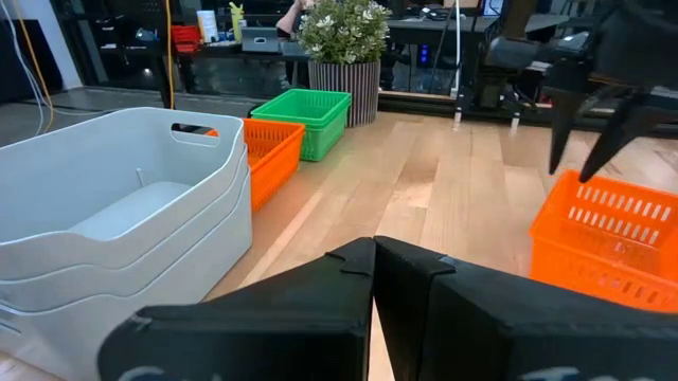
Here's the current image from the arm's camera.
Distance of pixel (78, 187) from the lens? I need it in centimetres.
~32.0 cm
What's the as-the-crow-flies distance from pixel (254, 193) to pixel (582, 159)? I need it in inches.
~20.2 in
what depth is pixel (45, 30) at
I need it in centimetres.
~276.4 cm
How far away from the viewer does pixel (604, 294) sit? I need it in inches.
~10.2 in
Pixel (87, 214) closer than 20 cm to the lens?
no
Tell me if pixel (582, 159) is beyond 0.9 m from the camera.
no
